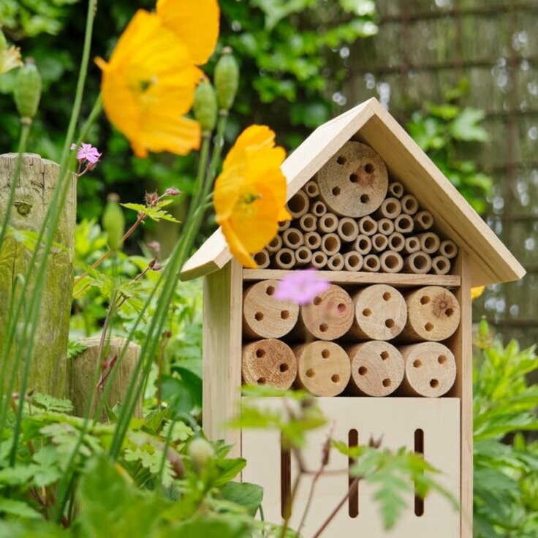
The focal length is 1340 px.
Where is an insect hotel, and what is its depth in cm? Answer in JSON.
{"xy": [357, 322], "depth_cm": 86.7}
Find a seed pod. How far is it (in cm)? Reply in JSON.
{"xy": [226, 79], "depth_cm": 60.0}
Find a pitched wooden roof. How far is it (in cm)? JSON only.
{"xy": [398, 169], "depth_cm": 89.3}
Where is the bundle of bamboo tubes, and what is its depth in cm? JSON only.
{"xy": [358, 222], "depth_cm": 89.0}
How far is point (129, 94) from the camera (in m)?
0.575
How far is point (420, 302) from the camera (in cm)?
88.5
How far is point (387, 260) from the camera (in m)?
0.895
